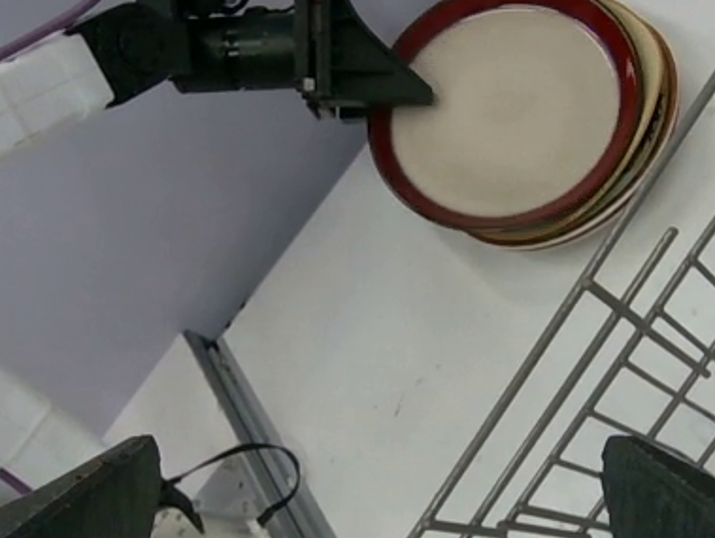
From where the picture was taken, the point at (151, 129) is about 74.4 cm away.
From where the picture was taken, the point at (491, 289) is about 61.4 cm away.
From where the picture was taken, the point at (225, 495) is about 71.7 cm away.
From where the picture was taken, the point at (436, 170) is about 59.4 cm away.
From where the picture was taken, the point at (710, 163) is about 52.4 cm away.
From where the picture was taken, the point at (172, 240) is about 81.9 cm away.
